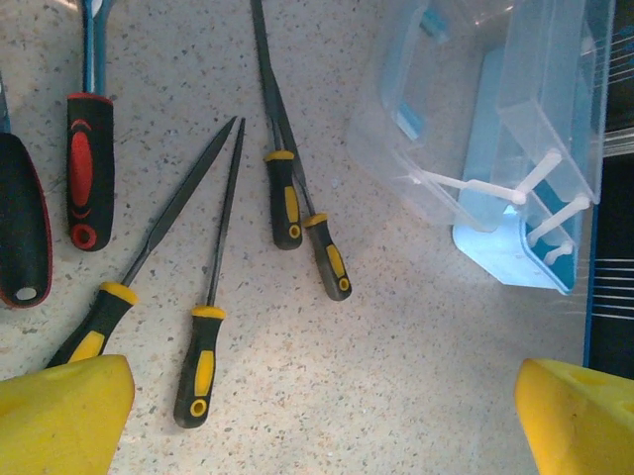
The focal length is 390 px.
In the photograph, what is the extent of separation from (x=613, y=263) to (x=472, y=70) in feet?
1.847

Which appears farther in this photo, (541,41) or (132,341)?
(541,41)

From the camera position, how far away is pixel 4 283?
14.2cm

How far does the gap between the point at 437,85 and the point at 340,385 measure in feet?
0.958

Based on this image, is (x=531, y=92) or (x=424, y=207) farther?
(x=424, y=207)

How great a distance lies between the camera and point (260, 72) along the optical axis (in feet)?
0.790

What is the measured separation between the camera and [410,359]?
33.4 centimetres

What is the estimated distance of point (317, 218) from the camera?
0.253 m

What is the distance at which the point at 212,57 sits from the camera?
0.721ft

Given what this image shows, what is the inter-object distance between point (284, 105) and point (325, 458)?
0.794 ft

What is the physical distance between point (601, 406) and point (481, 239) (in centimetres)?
31.1

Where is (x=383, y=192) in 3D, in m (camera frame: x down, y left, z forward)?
(-0.037, -0.055, 0.318)

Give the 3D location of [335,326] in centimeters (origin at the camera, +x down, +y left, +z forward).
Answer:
(6.4, -1.3, 27.7)

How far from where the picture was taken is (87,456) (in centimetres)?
7.8

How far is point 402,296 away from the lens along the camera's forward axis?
1.080ft

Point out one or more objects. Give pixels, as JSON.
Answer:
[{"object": "case", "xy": [495, 147]}]

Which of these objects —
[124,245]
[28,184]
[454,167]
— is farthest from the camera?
[454,167]

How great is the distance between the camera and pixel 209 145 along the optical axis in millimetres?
215
